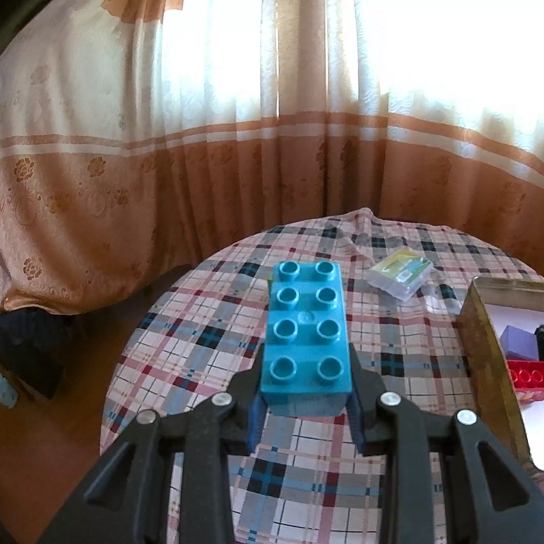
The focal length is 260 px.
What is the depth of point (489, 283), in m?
0.217
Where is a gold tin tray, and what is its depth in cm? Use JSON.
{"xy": [493, 390], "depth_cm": 13.9}
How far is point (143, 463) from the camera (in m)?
0.045
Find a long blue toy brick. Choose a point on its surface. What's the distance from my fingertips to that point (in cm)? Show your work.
Where the fingertips would meet: pixel (305, 353), depth: about 13.1 cm
Long blue toy brick: pixel (305, 380), depth: about 8.2 cm
Ahead = object depth - fingertip depth = 8.2 - 13.1 = -4.9 cm
Right of the fingertips: about 0.0 cm
Down from the fingertips: about -0.3 cm
Straight-line distance = sqrt(ahead^2 + right^2 + down^2) = sqrt((-4.9)^2 + 0.0^2 + (-0.3)^2) = 4.9 cm
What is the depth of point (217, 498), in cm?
4.0
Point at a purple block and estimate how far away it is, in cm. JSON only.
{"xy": [519, 344], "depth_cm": 17.1}
